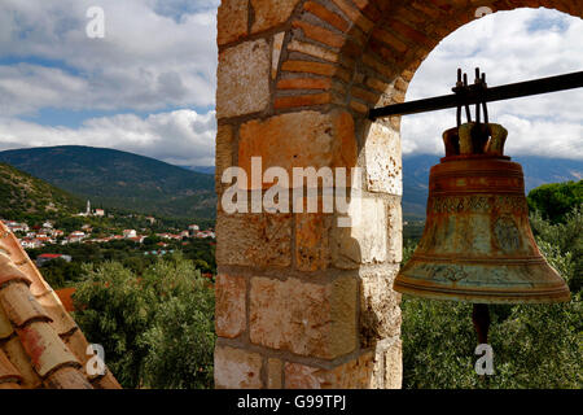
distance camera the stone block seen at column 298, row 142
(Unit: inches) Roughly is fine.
73 in

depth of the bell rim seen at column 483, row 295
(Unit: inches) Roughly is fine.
65 in

